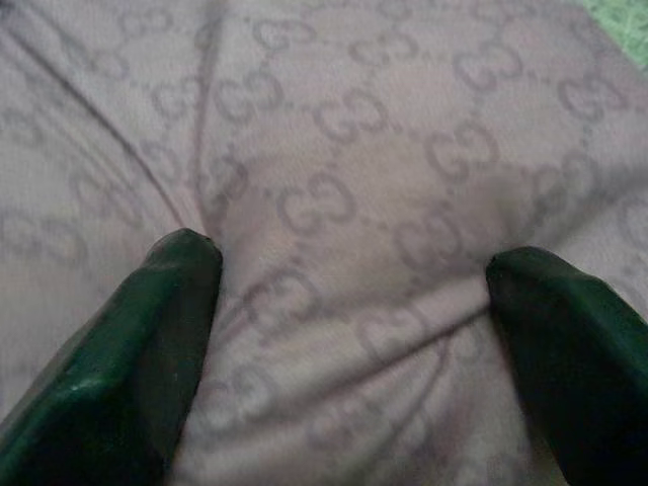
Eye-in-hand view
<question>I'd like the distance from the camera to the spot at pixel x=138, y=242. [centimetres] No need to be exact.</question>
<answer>Depth: 9 cm.</answer>
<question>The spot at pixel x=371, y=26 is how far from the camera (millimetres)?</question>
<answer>Maybe 110 mm.</answer>
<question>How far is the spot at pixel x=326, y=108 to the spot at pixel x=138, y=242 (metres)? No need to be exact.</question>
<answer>0.05 m or so.</answer>
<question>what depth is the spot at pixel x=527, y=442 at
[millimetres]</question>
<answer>I'd estimate 83 mm.</answer>
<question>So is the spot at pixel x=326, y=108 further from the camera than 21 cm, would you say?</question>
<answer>no</answer>
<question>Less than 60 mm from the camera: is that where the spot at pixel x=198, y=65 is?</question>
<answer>no</answer>
